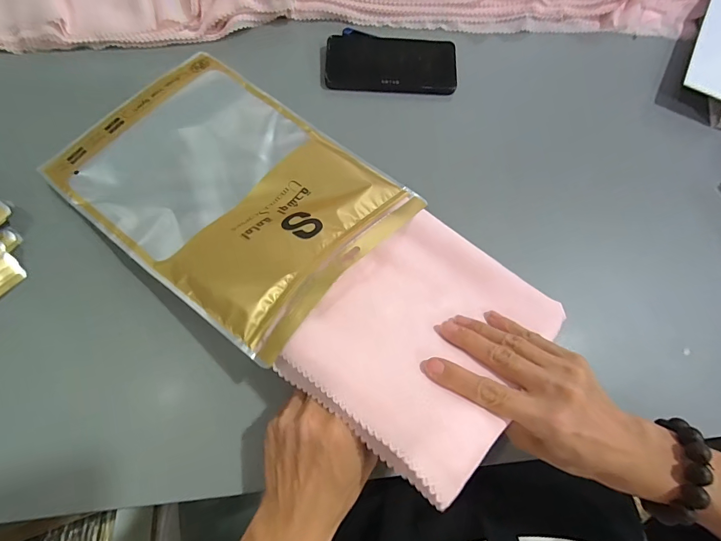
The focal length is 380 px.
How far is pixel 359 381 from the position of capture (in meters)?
0.28

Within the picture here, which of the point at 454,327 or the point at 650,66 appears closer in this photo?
the point at 454,327

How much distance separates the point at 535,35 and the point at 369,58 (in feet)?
0.77

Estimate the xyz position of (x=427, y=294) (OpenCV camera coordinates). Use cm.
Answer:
(6.4, 2.3, 36.1)

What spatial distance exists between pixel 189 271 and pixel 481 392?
0.904 feet

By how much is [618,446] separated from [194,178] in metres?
0.46

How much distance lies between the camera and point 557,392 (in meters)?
0.27

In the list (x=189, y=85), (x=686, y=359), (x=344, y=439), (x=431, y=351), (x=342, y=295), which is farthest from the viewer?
(x=686, y=359)

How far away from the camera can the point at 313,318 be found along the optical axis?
324mm

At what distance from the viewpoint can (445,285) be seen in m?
0.37

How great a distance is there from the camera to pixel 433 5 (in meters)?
0.51

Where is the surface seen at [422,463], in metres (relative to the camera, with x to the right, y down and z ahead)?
(0.041, 0.128, 0.252)

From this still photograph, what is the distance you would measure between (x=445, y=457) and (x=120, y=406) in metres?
0.30

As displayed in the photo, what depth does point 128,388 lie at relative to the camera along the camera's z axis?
0.36 meters

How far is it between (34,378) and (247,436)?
0.21 meters

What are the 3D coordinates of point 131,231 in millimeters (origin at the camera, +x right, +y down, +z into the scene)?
(-232, -40, 385)

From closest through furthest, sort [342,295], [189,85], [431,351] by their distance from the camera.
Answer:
[431,351], [342,295], [189,85]

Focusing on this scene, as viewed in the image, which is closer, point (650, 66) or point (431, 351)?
point (431, 351)

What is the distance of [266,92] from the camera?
469 millimetres

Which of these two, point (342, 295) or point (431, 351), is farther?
point (342, 295)

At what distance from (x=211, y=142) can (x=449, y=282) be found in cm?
31.5

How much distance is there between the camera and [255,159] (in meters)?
0.43

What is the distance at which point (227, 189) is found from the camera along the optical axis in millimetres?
416
